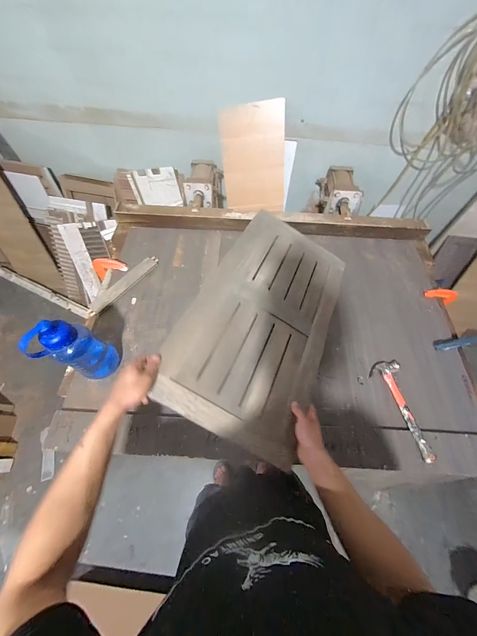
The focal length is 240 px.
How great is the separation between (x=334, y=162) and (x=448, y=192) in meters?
0.608

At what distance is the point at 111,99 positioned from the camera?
1.252m

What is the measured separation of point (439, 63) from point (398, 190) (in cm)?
48.3

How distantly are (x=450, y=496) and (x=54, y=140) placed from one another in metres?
2.799

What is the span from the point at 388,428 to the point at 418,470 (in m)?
0.103

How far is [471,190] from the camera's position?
118.3 cm

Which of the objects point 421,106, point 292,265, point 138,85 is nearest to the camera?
point 292,265

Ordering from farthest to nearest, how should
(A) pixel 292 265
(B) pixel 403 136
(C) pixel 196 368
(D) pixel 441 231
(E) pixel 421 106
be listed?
(D) pixel 441 231, (B) pixel 403 136, (E) pixel 421 106, (A) pixel 292 265, (C) pixel 196 368

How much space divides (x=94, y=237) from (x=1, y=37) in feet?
2.767

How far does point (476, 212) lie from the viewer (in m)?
1.244

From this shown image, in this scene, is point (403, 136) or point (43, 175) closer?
point (403, 136)

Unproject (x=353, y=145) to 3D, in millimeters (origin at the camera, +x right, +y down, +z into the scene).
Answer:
(576, -864, 1186)

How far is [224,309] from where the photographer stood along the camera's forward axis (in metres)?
0.646

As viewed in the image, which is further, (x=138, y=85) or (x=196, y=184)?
(x=138, y=85)

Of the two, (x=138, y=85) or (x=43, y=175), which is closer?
(x=138, y=85)

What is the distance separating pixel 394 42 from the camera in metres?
0.923

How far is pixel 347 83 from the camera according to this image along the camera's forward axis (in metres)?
1.107

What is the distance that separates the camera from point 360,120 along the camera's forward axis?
1.142 metres

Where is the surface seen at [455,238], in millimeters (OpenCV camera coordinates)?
(1253, -458, 1366)

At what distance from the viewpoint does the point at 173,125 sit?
1365 millimetres

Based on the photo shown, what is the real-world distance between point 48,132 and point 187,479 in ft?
6.531

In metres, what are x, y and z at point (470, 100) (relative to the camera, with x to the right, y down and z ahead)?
(0.837, -0.785, 0.852)

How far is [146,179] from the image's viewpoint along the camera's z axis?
1.276 metres
